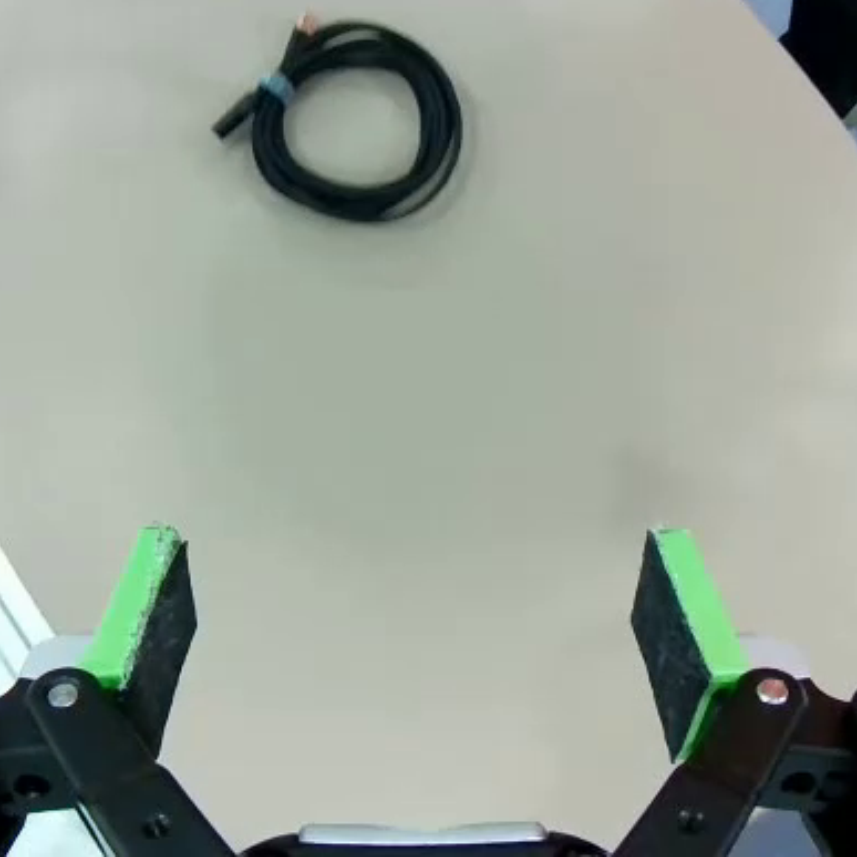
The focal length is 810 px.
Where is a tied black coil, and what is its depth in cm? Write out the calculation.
Pixel: (337, 47)
Endpoints: (292, 200), (420, 45)
Size in the image = √((420 - 292)² + (200 - 45)²) = 201 px
Physical size ≈ 12.0 cm
Distance = focal length · physical size / size in the image = 810 · 12.0 / 201 = 48.4 cm
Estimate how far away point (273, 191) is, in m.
0.474
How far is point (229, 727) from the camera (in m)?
0.438
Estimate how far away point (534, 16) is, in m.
0.483
